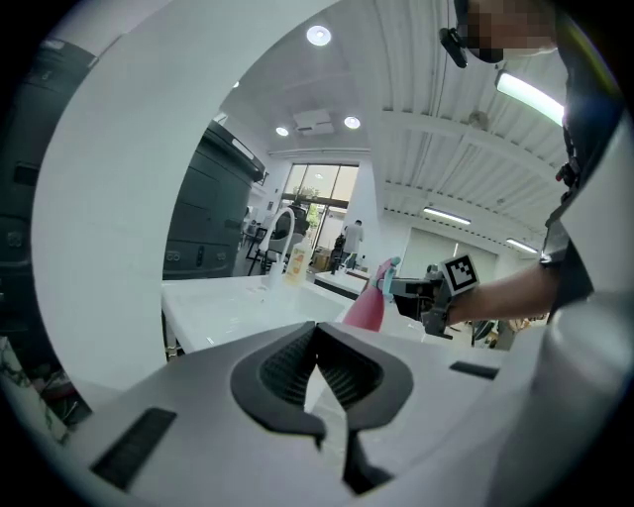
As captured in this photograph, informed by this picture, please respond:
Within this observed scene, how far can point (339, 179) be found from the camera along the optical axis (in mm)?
5558

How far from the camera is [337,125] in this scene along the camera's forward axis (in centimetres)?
416.9

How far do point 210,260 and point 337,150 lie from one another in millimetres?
6046

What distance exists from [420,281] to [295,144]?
23.518 feet

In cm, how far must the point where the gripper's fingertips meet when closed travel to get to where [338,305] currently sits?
67.6

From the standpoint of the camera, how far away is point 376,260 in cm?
464.7

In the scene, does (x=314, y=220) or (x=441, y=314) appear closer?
(x=441, y=314)

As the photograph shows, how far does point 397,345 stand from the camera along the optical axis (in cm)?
7.0

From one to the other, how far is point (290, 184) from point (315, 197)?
1.49 meters

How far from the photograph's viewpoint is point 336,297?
803 mm

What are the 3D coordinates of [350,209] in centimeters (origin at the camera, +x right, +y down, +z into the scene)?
(118.9, -151.5, 509.5)

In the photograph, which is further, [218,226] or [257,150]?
[257,150]

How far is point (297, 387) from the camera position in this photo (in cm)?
7.8

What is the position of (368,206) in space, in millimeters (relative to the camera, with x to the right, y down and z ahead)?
(1772, -1579, 4873)

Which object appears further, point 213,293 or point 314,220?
point 314,220

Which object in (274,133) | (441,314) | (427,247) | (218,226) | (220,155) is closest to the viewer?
(441,314)

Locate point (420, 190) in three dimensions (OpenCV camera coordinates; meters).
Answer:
(2.469, -1.467, 2.988)

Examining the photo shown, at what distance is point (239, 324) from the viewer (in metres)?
0.38

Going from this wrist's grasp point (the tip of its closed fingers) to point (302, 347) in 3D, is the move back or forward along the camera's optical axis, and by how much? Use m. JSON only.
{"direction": "back", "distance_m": 0.025}

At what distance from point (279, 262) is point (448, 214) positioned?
181.11 inches

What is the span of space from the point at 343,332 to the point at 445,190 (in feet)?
12.83

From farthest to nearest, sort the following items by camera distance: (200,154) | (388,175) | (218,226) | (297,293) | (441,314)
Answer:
1. (388,175)
2. (297,293)
3. (218,226)
4. (200,154)
5. (441,314)

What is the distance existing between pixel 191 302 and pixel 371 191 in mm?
5550

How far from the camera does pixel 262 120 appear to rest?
172.49 inches

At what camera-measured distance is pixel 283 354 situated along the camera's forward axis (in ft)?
0.23

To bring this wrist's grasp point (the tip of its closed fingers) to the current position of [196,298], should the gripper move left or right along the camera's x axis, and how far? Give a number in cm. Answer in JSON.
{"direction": "left", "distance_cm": 35.4}

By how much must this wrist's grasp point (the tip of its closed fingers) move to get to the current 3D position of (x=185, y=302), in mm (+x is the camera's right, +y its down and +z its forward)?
(-360, 83, 207)
